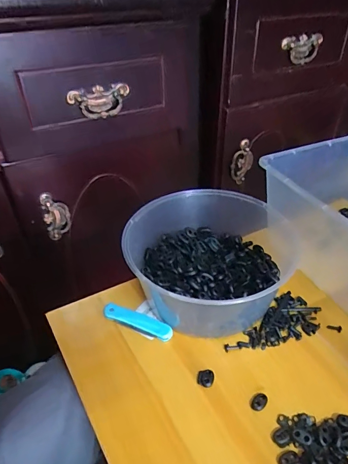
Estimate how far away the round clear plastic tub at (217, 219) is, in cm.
52.7
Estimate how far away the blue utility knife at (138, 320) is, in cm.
49.7
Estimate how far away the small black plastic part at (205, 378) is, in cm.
44.4
